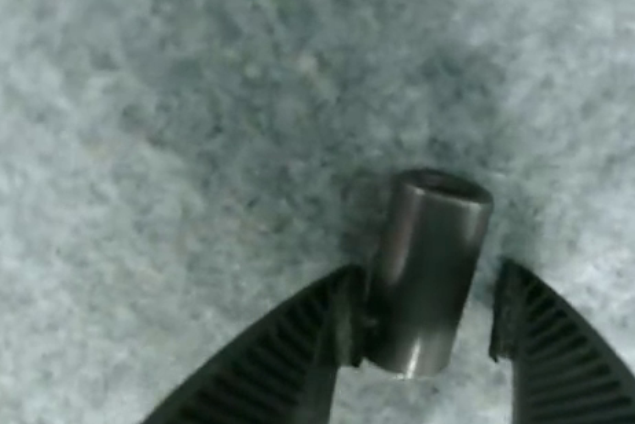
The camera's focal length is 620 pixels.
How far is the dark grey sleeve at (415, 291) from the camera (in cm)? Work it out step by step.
True size ≈ 3.6 cm
Edges: (392, 371), (449, 174)
Apparent size = √((449 - 392)² + (371 - 174)²) = 205 px
Distance = focal length × true size / apparent size = 620 × 3.6 / 205 = 10.9 cm
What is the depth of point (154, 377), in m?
0.13
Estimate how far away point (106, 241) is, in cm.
12.3
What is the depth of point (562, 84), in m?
0.11
